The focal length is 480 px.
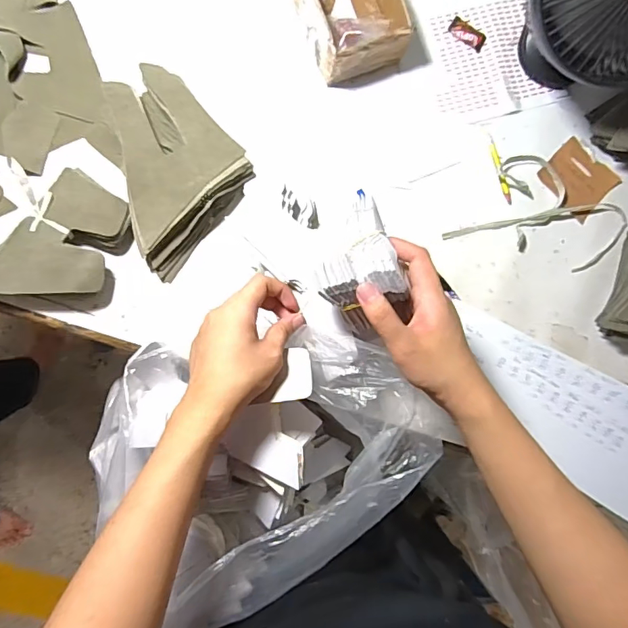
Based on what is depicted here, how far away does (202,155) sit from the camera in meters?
0.523

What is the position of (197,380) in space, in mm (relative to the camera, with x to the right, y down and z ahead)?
(-101, 57, 416)

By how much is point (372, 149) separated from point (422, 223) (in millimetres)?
113

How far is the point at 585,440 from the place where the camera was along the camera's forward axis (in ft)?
1.814

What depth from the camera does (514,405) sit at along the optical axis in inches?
21.81

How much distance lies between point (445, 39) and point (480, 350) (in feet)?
1.295

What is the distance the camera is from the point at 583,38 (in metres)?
0.472

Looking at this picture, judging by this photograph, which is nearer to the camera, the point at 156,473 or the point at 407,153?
the point at 156,473

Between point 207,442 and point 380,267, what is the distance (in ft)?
0.643

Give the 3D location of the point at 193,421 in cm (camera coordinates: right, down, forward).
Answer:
(-9.7, 8.7, 38.9)

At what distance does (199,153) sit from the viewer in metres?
0.524

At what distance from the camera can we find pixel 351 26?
57.5cm

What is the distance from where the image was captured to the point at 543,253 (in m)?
0.589

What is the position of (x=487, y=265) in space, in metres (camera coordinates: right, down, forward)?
(0.209, -0.059, 0.578)

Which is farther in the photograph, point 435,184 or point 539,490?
point 435,184

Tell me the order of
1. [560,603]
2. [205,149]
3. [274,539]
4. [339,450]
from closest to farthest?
[560,603], [274,539], [205,149], [339,450]

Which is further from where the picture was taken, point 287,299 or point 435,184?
point 435,184

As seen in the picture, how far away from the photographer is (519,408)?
0.554 meters

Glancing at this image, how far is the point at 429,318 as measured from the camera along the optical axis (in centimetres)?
39.3

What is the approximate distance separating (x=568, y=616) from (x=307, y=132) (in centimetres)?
54.1

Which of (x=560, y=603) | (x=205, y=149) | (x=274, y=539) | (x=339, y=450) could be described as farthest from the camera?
(x=339, y=450)

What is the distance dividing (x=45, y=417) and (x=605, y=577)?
138.7 cm

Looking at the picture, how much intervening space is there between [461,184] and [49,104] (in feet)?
1.620
